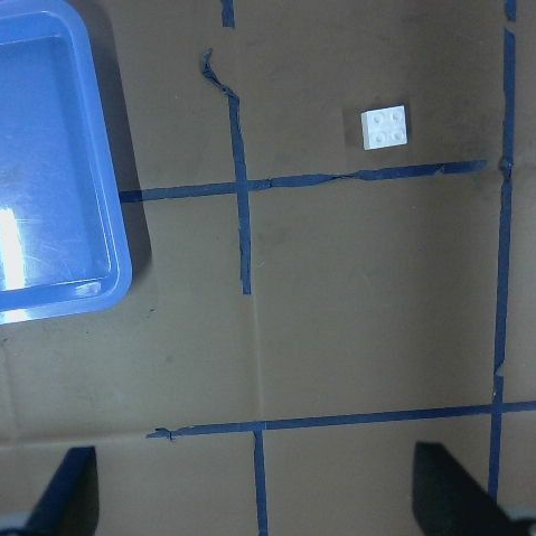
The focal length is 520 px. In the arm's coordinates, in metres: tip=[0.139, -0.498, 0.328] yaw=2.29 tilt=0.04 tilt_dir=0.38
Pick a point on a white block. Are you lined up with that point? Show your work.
White block: at (384, 123)
Spot straight below the gripper: (232, 276)
Error right in the picture ≈ 0.129 m
Error up in the picture ≈ 0.133 m
Picture right, in the arm's axes = (cos(yaw), sin(yaw)) = (cos(2.29), sin(2.29)) = (-0.659, 0.752)
Picture up, in the arm's axes = (-sin(yaw), cos(yaw)) = (-0.752, -0.659)
Move = error right * picture right + error up * picture up = 0.129 * (-0.659, 0.752) + 0.133 * (-0.752, -0.659) = (-0.185, 0.009) m
Goal = tip + move = (0.139, -0.498) + (-0.185, 0.009) = (-0.046, -0.489) m
Distance to move = sqrt((-0.185)^2 + 0.009^2) = 0.185 m
Lined up (within 0.02 m)? 0.185 >= 0.02, so no
